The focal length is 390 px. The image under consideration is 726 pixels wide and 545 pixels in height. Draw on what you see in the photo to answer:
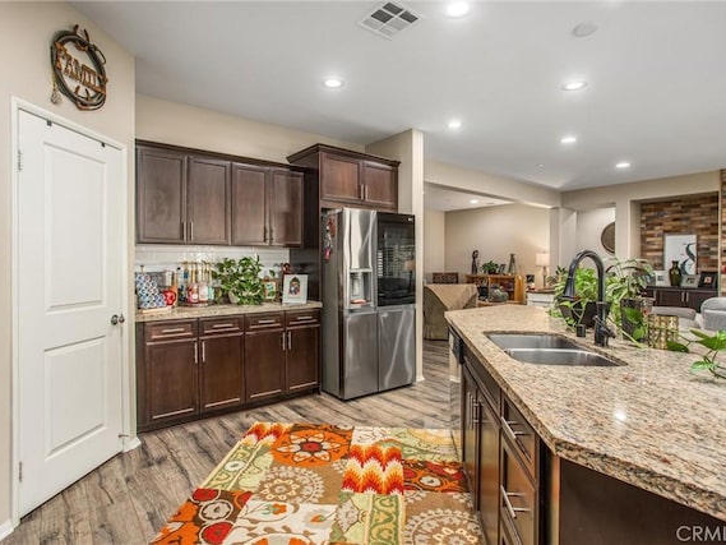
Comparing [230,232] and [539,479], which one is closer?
[539,479]

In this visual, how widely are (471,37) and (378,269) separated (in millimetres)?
2123

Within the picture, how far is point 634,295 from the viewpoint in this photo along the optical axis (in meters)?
1.91

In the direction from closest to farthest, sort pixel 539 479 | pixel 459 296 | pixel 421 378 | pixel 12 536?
pixel 539 479 < pixel 12 536 < pixel 421 378 < pixel 459 296

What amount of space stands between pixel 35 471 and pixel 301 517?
4.66ft

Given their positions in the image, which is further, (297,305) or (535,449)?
(297,305)

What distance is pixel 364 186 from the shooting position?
416 centimetres

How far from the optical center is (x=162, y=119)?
3.54 meters

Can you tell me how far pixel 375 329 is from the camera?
3956mm

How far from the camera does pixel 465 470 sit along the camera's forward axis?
90.8 inches

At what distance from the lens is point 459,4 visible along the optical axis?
7.30ft

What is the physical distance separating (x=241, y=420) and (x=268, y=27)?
292 centimetres

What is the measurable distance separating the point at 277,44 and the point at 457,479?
9.91 ft

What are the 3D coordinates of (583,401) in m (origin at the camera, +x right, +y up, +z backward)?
(0.60, -0.35, -1.07)

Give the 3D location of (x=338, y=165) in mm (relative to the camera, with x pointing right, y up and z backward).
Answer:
(-246, 1090, -3985)

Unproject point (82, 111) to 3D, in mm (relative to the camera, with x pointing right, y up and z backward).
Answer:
(-1677, 960, -2332)

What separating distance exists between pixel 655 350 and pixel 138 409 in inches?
130

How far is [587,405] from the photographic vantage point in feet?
3.42

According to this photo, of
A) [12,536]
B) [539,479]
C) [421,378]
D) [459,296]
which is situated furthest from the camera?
[459,296]

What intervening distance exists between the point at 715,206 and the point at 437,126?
600 cm

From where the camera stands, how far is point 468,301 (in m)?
6.70

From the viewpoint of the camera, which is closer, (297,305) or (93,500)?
(93,500)

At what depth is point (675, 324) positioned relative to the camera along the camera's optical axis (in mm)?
1706
